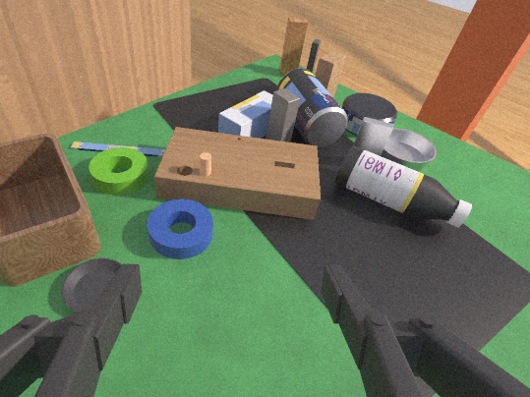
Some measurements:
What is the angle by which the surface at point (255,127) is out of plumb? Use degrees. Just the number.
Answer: 0
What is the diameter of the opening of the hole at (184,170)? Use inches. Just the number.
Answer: 0.7
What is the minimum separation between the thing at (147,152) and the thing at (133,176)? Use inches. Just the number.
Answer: 0.4
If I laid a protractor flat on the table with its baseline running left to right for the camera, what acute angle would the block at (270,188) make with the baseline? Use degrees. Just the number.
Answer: 3
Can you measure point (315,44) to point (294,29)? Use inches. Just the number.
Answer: 1.7
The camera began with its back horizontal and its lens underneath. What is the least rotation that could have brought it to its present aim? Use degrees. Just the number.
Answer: 46
